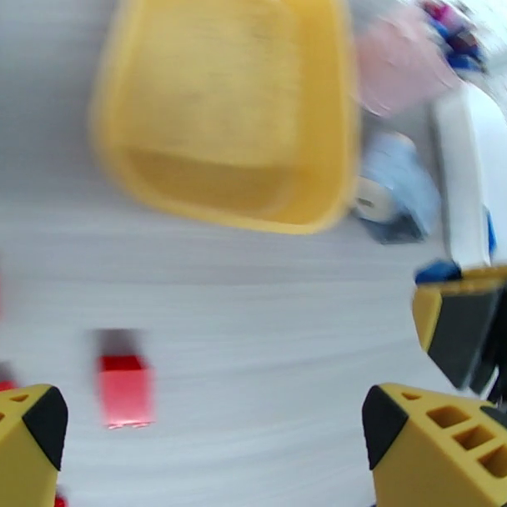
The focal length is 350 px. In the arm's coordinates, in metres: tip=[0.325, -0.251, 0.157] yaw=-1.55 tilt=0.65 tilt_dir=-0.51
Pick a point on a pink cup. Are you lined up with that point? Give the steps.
Pink cup: at (404, 69)
Where the gripper would land if it went straight down: (126, 331)
Error right in the picture ~ 0.199 m
Error up in the picture ~ 0.208 m
Picture right, in the arm's axes = (cos(yaw), sin(yaw)) = (cos(-1.55), sin(-1.55)) = (0.021, -1.000)
Picture up, in the arm's axes = (-sin(yaw), cos(yaw)) = (1.000, 0.021)
Move = error right * picture right + error up * picture up = 0.199 * (0.021, -1.000) + 0.208 * (1.000, 0.021) = (0.212, -0.195) m
Goal = tip + move = (0.325, -0.251) + (0.212, -0.195) = (0.537, -0.446) m
Length of the move = sqrt(0.212**2 + (-0.195)**2) = 0.288 m
Lined up (within 0.02 m)? 0.288 >= 0.02, so no
